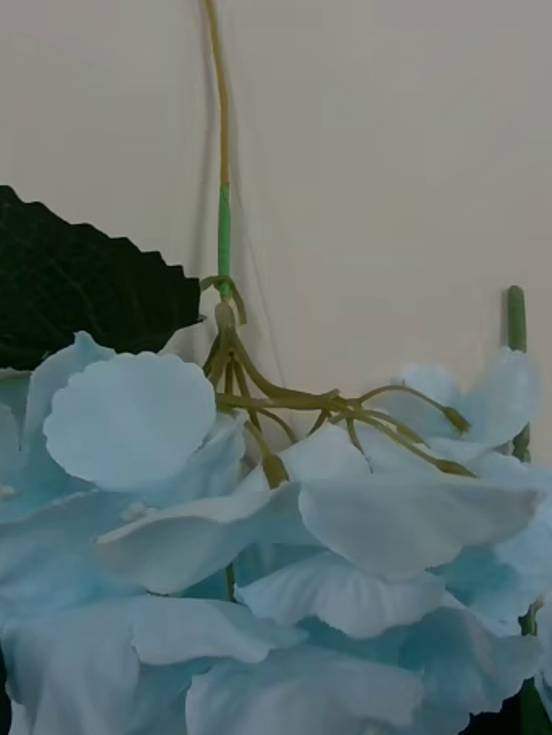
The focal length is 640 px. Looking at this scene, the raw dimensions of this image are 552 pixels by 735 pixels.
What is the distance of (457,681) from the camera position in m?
0.11

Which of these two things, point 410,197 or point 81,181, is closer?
point 81,181

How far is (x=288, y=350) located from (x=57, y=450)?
108mm

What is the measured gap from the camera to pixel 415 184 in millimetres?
235

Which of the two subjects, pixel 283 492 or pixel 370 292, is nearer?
pixel 283 492

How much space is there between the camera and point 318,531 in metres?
0.10

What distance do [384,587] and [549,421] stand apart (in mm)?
141

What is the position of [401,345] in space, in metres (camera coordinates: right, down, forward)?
(0.041, -0.007, 0.209)

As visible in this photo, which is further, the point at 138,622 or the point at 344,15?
the point at 344,15

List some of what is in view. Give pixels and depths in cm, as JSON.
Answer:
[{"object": "blue flower", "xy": [278, 579], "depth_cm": 9.9}]

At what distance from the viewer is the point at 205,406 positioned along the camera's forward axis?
0.11m

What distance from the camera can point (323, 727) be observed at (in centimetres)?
10.0

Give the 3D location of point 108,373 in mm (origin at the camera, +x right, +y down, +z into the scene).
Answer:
(-27, 1, 104)

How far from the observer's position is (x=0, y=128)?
196 mm

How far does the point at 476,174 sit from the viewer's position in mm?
246

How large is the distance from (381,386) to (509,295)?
0.217 feet

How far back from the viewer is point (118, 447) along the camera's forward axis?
101mm

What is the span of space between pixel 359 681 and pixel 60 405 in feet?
0.21
